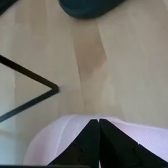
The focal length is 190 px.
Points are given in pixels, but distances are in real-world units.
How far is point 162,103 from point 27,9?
14.88 inches

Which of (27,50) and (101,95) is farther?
(27,50)

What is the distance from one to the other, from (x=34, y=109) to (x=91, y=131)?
9.74 inches

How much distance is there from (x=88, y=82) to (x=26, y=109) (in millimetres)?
126

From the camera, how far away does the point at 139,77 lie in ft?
0.760

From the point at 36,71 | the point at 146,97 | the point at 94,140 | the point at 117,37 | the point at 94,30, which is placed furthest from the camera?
the point at 36,71

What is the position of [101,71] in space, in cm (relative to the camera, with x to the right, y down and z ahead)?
(2.3, -1.7, 26.7)

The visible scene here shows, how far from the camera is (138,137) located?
0.173 metres

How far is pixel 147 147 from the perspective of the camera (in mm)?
168

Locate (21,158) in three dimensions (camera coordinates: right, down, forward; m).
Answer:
(-0.096, 0.116, 0.291)

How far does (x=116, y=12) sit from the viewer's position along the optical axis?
0.956 ft

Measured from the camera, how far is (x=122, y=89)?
0.238m

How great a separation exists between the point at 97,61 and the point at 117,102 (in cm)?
7.2

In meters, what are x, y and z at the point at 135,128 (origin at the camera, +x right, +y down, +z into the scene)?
(0.048, 0.041, 0.177)

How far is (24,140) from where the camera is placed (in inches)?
11.91

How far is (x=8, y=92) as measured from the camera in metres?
0.376

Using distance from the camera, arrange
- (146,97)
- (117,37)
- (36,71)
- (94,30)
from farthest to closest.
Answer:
(36,71) > (94,30) > (117,37) > (146,97)

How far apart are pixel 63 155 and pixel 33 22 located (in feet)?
1.298

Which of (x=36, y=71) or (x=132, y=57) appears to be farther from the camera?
(x=36, y=71)

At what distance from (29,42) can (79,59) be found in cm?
15.4

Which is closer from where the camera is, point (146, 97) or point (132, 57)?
point (146, 97)

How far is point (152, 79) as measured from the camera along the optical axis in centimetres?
22.1

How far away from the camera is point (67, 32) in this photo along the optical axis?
34.0cm
